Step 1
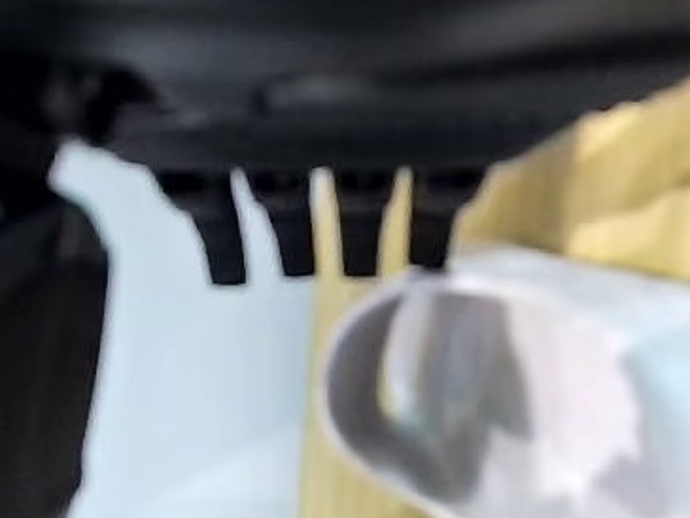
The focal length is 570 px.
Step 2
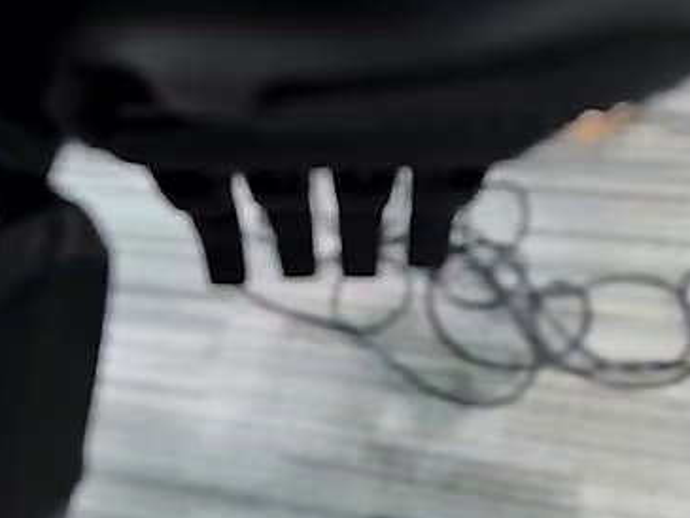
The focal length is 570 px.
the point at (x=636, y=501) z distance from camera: 491 mm.
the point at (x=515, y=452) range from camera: 531 mm.
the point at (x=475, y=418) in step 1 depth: 179 mm.
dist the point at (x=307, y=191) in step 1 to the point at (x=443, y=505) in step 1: 115 mm.
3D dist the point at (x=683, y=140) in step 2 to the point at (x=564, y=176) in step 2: 131 mm.
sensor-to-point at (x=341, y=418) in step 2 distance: 573 mm.
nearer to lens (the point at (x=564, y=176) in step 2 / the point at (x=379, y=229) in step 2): The point at (x=379, y=229) in step 2.
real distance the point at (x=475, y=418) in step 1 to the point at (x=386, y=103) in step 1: 139 mm.
